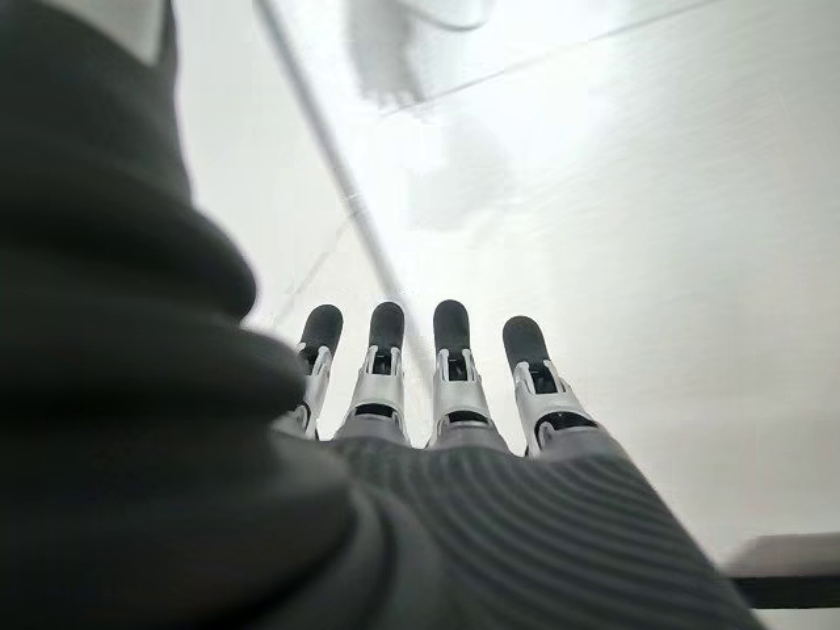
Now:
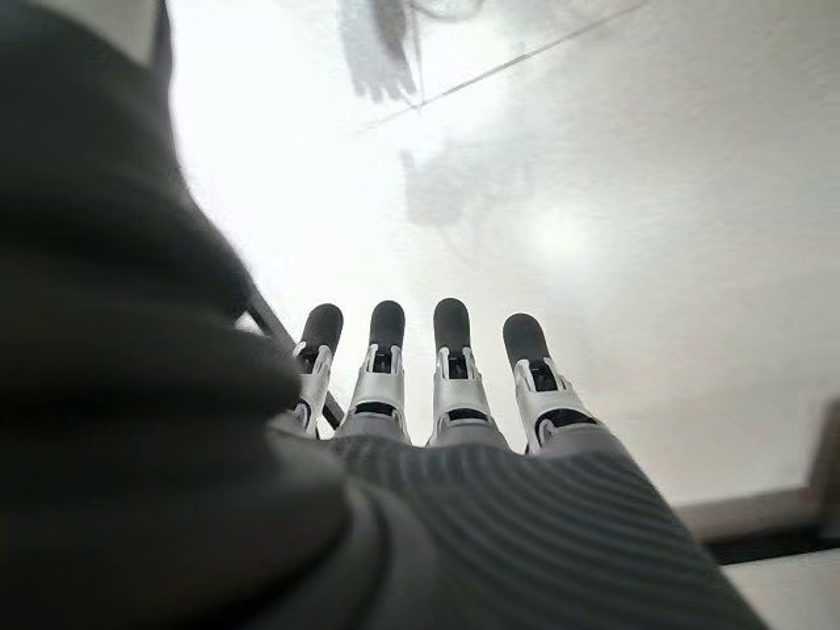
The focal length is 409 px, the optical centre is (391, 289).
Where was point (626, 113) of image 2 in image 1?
out of view
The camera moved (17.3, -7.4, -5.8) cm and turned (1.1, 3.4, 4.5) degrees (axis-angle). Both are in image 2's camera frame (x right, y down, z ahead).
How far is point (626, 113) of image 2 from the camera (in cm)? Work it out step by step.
Same point in image 1: out of view, so can't triangulate
Estimated depth: about 37.1 cm
